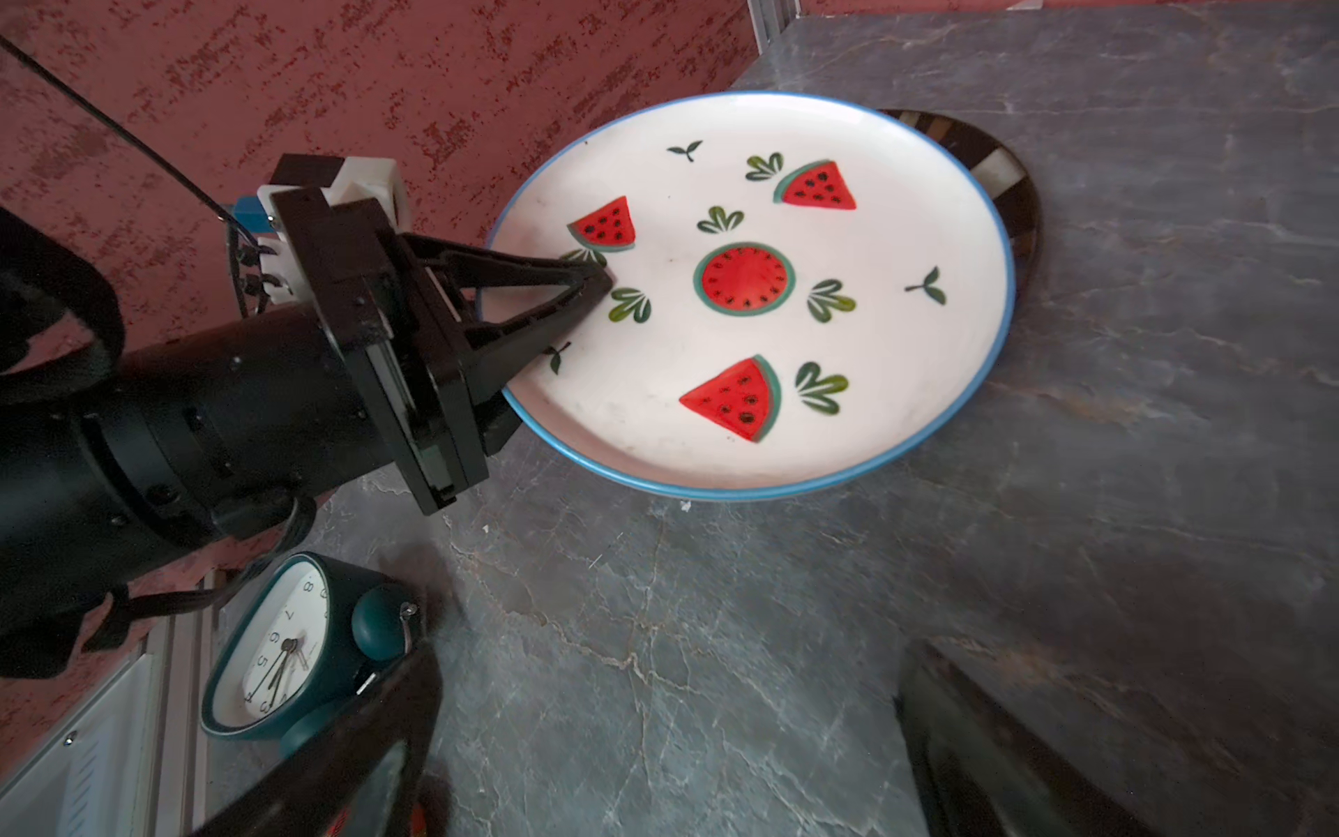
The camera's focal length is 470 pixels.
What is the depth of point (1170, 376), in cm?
18.5
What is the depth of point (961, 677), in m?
0.079
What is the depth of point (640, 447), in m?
0.164
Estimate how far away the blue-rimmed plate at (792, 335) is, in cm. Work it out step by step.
Real size ≈ 15.7 cm
Opposite edges: (592, 315), (1011, 262)
Apparent size = √((1011 - 592)² + (315 - 262)²) = 422 px
Distance = focal length · real size / apparent size = 470 · 15.7 / 422 = 17.5 cm
